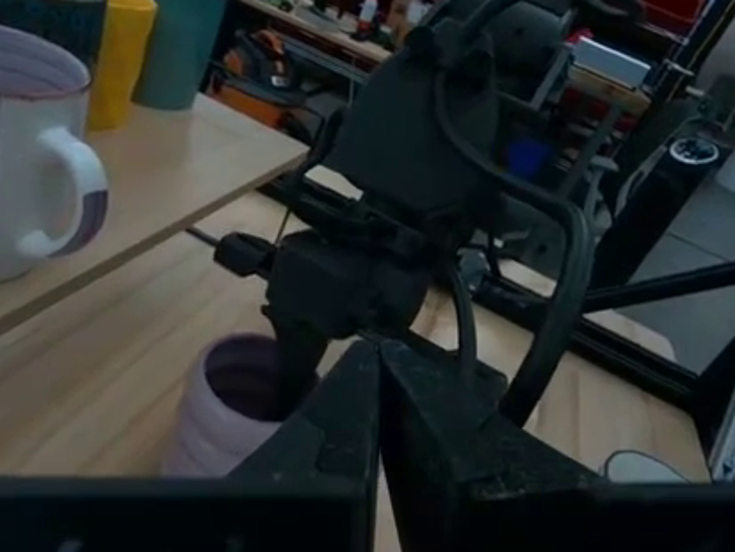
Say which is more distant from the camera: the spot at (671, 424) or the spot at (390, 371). The more distant is the spot at (671, 424).
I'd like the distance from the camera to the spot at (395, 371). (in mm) 91 mm or so.
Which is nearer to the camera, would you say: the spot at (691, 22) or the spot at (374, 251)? The spot at (374, 251) is closest.
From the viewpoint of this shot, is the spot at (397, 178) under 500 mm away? Yep
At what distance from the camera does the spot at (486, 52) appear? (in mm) 238 mm, roughly.
